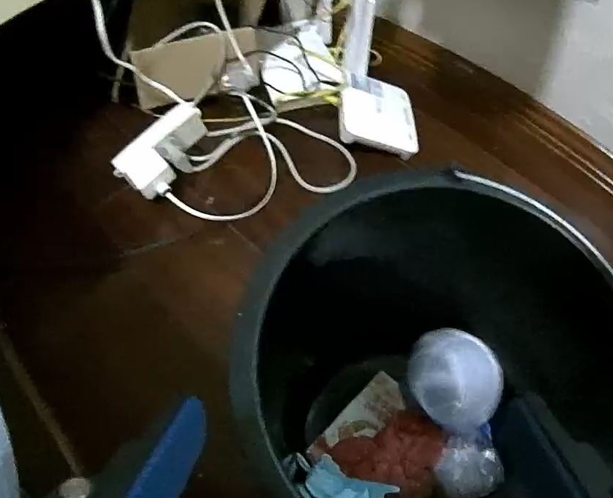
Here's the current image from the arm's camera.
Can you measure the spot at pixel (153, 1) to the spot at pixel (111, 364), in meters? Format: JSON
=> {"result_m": 0.630}
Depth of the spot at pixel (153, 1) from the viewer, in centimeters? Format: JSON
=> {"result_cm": 69.3}
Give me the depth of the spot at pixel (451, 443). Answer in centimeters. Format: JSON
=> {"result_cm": 33.8}
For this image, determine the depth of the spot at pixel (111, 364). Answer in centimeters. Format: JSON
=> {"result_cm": 44.0}
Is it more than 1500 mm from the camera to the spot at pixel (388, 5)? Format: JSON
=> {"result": false}
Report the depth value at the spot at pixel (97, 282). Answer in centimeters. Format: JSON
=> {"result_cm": 49.5}
